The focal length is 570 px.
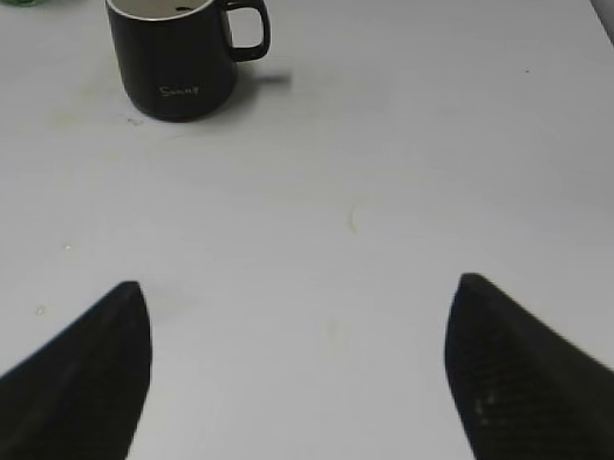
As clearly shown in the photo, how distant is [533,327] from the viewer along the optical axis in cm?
9.7

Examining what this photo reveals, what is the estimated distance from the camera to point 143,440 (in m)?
0.308

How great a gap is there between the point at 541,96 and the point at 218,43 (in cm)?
26.3

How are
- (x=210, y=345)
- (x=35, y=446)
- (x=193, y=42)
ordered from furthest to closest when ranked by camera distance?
(x=193, y=42) → (x=210, y=345) → (x=35, y=446)

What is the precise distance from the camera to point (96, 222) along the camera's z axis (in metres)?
0.385

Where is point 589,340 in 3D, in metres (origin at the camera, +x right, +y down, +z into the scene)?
(0.168, 0.065, 0.346)

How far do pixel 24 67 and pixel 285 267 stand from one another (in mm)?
290

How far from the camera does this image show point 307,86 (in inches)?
18.46

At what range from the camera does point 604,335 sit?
348mm

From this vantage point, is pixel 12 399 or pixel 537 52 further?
pixel 537 52

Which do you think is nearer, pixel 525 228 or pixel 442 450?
pixel 442 450

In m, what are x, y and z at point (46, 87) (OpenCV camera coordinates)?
(-0.209, -0.115, 0.460)

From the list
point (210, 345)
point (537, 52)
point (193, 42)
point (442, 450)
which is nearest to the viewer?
point (442, 450)

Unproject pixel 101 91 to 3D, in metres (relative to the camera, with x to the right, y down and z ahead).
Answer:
(-0.165, -0.111, 0.458)

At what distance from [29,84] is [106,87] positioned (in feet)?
0.199

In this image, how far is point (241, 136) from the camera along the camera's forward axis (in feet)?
1.424

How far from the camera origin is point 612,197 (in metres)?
0.408

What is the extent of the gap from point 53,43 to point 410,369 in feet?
1.308

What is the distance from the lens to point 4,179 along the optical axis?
40.5 centimetres

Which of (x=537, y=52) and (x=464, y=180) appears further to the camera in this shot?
(x=537, y=52)

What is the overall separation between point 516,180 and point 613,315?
0.111 metres

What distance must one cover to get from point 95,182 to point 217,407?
18.6 centimetres

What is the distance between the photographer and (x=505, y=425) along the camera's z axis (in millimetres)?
97
